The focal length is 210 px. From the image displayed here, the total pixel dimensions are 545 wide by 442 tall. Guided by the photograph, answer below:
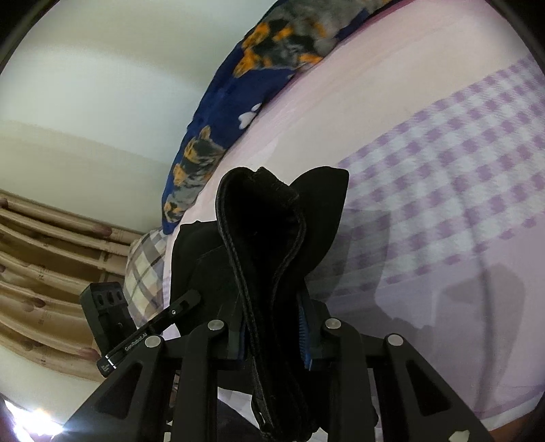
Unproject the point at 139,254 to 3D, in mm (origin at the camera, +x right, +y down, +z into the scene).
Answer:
(-646, 114, 863)

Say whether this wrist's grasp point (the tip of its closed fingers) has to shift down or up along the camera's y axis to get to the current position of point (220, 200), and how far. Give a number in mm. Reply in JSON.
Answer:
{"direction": "up", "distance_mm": 51}

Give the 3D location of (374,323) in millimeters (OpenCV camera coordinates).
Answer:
(76, 69, 132)

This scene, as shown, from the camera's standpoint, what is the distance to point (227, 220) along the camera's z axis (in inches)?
3.76

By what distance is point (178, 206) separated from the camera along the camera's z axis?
2.083 feet

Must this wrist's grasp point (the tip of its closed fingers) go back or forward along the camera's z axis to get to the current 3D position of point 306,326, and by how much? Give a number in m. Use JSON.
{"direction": "back", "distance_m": 0.048}

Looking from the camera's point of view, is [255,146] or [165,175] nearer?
[255,146]

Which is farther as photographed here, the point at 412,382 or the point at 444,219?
the point at 444,219

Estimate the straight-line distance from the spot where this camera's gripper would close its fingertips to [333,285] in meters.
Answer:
0.067

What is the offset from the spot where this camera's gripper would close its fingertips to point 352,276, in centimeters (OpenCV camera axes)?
(6.4, 0.1, 3.1)

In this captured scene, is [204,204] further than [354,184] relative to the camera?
Yes

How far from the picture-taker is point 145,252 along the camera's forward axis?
0.843 metres

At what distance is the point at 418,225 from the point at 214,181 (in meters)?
0.476

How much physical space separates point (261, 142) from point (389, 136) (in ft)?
0.827

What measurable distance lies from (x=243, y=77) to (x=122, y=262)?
4.062 ft

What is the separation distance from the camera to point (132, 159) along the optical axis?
0.636m

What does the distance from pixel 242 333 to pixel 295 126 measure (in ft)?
0.966

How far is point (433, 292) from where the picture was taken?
0.345 ft

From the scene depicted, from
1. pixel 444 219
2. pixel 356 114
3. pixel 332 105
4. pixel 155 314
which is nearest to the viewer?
pixel 444 219

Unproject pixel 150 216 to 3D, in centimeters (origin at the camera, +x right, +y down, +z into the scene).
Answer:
(-66.4, -8.0, 100.0)

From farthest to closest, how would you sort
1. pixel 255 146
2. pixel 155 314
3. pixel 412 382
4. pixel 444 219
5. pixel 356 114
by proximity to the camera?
1. pixel 155 314
2. pixel 255 146
3. pixel 356 114
4. pixel 444 219
5. pixel 412 382

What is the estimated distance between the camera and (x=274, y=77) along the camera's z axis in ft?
1.034

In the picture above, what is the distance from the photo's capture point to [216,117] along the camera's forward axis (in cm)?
38.6

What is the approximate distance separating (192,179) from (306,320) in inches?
21.55

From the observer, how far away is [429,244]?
11.6cm

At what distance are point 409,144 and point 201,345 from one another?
0.201m

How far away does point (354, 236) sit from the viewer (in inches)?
6.66
